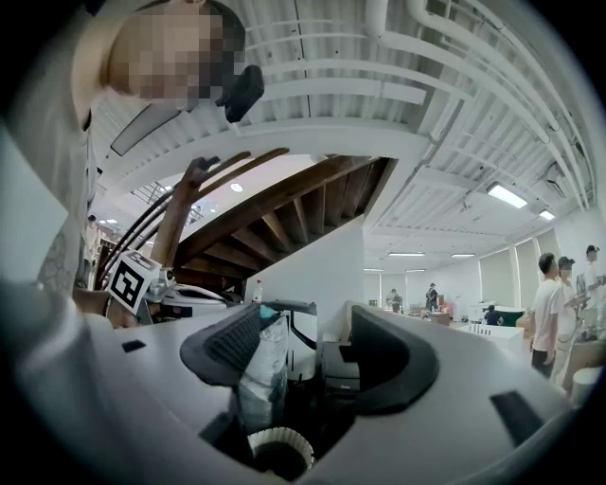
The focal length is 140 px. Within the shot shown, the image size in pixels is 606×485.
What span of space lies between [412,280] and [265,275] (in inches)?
212.72

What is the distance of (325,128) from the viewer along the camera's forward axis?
2.898 ft

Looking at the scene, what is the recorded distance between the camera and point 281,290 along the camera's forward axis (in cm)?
200.6

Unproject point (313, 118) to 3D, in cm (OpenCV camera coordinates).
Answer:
(7.3, -98.5, 97.4)

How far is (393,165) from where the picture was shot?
114.9cm

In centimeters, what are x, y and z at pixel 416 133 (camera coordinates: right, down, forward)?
(84.1, -80.6, 77.8)

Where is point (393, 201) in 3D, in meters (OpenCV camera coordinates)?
(1.105, -0.479, 1.608)

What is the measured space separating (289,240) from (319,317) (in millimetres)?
1174

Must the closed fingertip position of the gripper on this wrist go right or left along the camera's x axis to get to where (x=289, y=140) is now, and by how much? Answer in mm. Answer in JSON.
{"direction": "left", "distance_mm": 117}

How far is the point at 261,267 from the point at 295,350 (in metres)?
1.212

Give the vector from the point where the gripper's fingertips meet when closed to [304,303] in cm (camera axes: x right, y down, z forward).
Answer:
(0.1, 73.7, 158.5)

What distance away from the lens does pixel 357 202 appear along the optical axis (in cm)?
177.8

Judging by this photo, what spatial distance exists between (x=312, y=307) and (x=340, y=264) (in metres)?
0.792

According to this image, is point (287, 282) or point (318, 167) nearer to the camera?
point (318, 167)

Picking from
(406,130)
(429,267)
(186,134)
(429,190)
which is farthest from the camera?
(429,267)

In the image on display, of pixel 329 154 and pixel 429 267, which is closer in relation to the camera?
pixel 329 154

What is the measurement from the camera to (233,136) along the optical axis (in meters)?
1.020

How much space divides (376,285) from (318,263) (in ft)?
12.923

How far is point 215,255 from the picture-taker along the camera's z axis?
1.146 m

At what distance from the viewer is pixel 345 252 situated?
2137mm

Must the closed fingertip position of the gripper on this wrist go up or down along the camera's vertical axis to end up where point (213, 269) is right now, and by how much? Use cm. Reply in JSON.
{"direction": "down", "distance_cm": 27.1}

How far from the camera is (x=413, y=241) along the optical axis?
320.5 centimetres

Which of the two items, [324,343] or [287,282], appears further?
[287,282]

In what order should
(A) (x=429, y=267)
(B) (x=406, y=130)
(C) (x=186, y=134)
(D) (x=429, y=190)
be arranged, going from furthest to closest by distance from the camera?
(A) (x=429, y=267), (D) (x=429, y=190), (C) (x=186, y=134), (B) (x=406, y=130)

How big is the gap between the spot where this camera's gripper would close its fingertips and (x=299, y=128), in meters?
1.180

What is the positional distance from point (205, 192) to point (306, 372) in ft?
6.565

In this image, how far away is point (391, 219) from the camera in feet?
8.223
